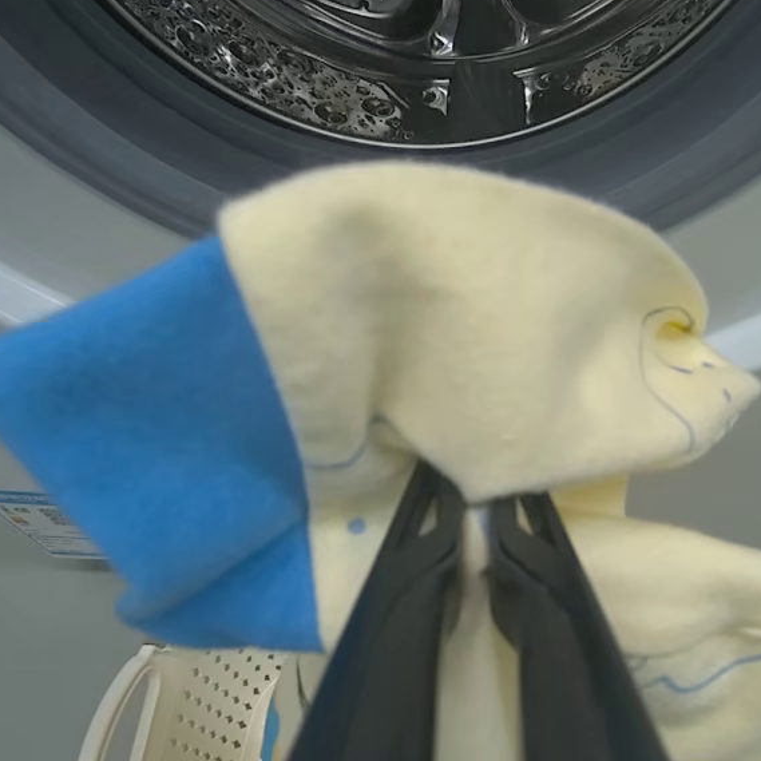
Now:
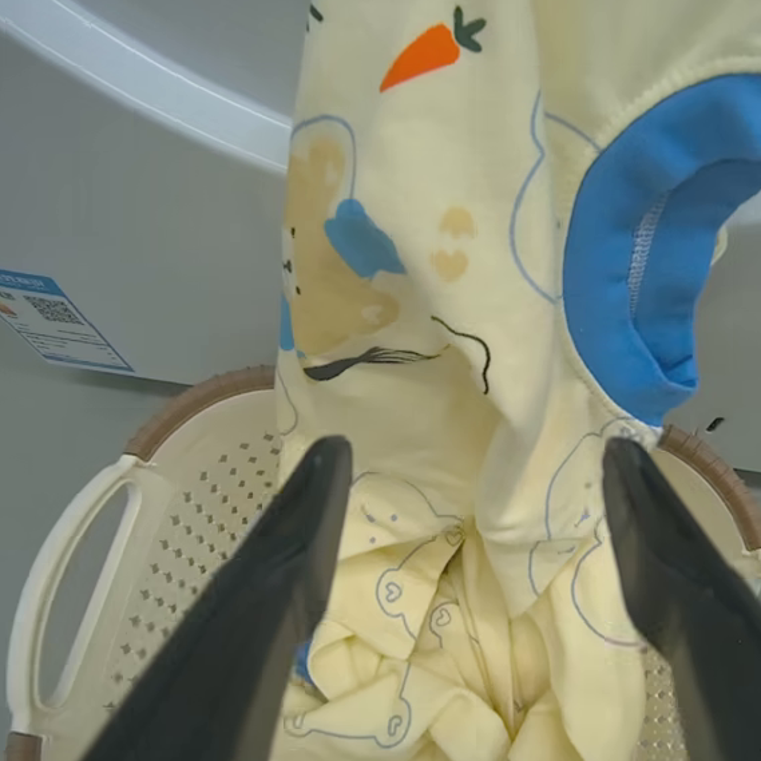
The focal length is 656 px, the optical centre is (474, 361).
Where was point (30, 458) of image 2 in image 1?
[47, 645]
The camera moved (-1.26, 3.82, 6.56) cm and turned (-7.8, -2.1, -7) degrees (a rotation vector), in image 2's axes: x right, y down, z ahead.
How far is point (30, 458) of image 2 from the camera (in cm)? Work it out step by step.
In image 1: (47, 645)
Lens distortion: too large to triangulate
Depth ≈ 43.9 cm
